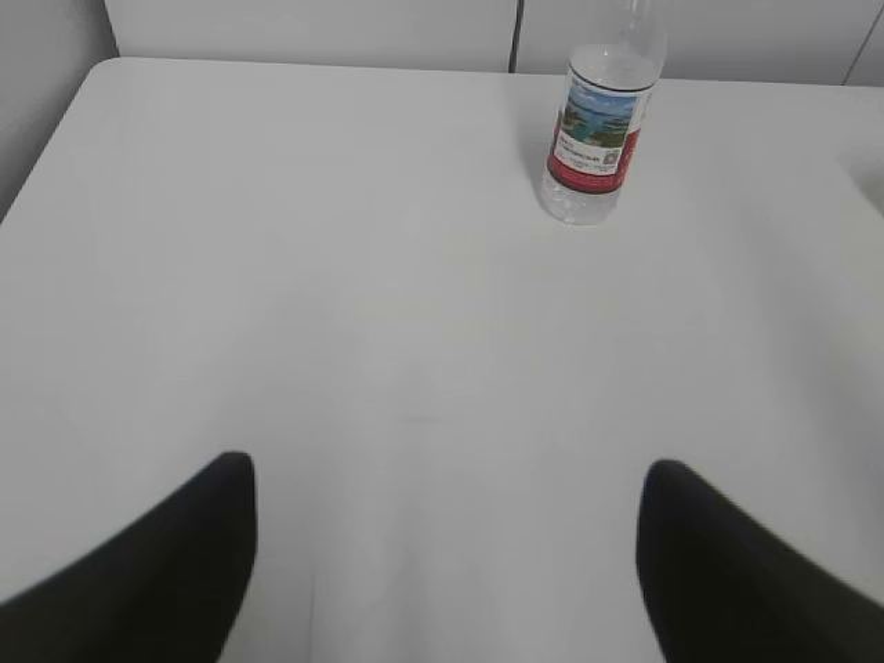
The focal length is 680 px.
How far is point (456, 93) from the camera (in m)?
0.67
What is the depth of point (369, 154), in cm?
59.5
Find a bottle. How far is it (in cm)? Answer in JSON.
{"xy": [615, 69], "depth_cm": 45.5}
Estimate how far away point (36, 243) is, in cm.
49.2
